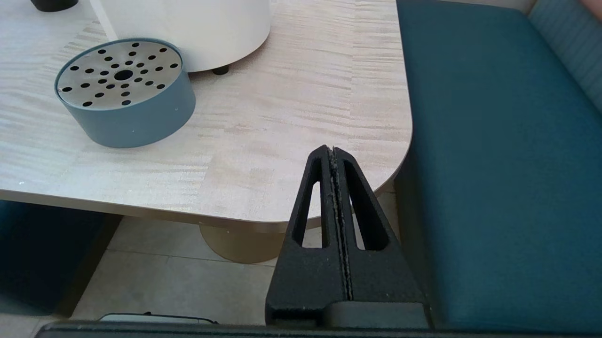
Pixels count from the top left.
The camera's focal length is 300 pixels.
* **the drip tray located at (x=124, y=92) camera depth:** 28 centimetres
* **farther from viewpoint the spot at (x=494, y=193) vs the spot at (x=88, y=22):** the spot at (x=494, y=193)
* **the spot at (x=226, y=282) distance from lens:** 85 centimetres
